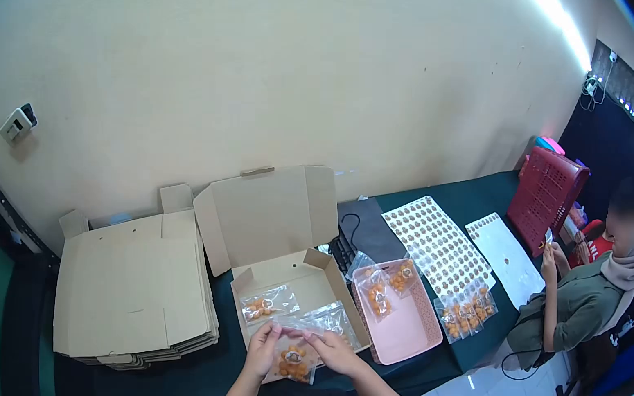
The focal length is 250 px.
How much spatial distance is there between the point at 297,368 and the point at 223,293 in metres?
0.385

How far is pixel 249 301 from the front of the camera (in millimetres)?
713

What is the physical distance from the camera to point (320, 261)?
805 millimetres

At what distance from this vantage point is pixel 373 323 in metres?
0.696

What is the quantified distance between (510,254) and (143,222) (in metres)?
1.519

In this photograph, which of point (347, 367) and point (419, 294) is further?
point (419, 294)

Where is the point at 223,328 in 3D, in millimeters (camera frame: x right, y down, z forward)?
(-268, 378, 621)

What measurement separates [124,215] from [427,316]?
1.038 metres

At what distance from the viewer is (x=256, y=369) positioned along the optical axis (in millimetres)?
352

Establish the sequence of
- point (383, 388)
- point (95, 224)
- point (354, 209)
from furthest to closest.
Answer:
point (354, 209) → point (95, 224) → point (383, 388)

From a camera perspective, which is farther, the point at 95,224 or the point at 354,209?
the point at 354,209

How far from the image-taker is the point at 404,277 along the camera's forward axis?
0.780 metres

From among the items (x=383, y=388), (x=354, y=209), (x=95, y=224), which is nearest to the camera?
(x=383, y=388)

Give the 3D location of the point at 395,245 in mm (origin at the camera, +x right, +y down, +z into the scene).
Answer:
(290, 169, 881)

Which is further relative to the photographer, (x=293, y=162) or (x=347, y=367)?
(x=293, y=162)

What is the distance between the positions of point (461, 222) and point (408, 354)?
2.271 ft

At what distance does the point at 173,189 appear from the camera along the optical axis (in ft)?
2.087

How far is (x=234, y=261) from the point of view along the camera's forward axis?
797 mm

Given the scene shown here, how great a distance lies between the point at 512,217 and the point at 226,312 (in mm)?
1541

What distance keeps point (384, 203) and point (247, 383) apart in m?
0.874

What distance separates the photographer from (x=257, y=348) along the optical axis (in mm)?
378

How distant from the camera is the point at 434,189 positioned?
3.864 ft

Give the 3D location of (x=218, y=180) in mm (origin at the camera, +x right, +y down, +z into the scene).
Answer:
(-295, -55, 711)
